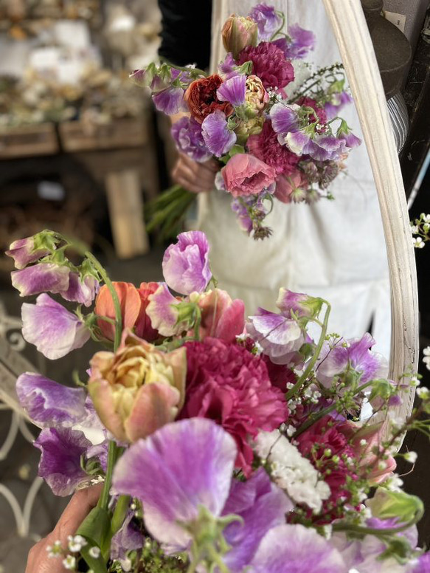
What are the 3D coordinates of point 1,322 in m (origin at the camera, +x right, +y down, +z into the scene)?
(-0.45, 0.07, 1.11)

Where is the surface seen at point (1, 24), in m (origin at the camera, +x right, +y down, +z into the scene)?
(-0.94, -1.15, 2.33)

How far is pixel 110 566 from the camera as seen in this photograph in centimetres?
40

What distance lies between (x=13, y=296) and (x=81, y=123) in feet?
2.60

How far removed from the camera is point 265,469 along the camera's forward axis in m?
0.31

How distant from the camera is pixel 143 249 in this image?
235 cm

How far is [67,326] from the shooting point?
1.12 ft

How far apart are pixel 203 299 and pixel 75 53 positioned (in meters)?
2.36

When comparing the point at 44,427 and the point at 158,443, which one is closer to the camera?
the point at 158,443

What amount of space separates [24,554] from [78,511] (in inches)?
34.1

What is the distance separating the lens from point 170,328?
340 mm

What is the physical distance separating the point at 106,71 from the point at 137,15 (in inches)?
11.6

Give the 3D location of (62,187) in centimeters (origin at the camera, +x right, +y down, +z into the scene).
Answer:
(-67, -44, 232)

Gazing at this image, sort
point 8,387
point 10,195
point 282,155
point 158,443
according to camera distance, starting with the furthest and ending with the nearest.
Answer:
point 10,195
point 8,387
point 282,155
point 158,443

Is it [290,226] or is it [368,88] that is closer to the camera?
[368,88]

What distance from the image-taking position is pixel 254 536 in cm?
28

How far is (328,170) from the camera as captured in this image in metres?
0.55

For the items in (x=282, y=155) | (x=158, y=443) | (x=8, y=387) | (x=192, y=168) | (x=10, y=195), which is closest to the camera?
(x=158, y=443)

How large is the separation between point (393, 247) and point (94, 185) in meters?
2.16

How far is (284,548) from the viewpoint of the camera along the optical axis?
260 mm

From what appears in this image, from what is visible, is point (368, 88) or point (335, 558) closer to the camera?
point (335, 558)

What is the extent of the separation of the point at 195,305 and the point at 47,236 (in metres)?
0.11

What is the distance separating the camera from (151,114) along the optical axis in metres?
2.36
